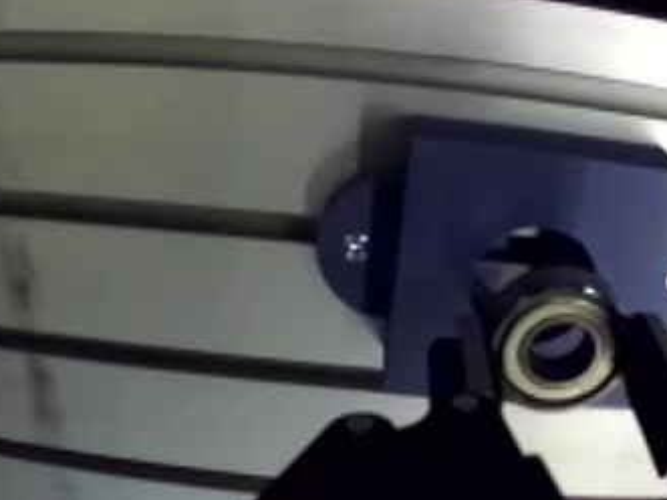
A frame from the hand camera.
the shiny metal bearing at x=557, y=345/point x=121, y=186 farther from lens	point x=121, y=186
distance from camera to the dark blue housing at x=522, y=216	19.6 cm
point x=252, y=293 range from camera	23.8 cm
